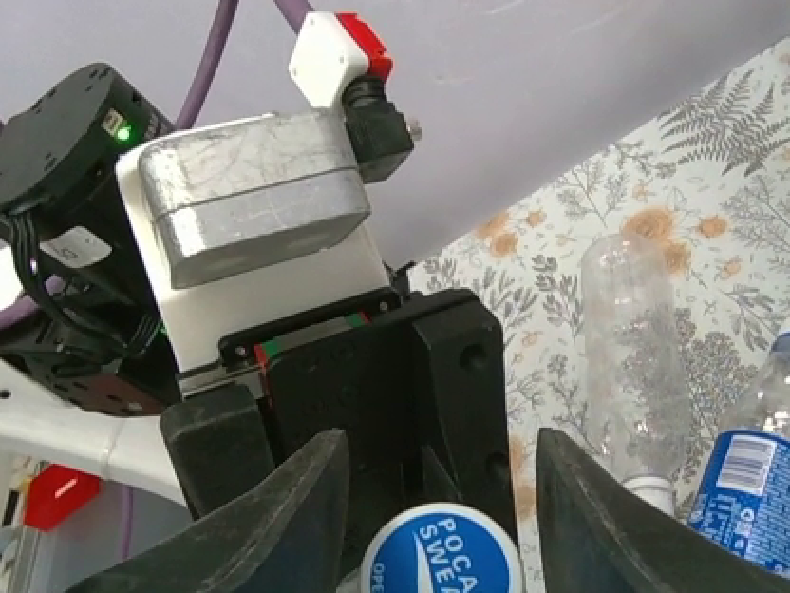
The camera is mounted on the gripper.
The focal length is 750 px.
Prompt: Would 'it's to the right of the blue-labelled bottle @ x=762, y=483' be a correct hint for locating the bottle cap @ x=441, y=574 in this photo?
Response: no

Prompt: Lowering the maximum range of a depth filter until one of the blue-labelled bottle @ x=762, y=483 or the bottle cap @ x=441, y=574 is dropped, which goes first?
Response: the blue-labelled bottle

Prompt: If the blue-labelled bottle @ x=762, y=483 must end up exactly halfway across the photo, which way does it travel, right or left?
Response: left

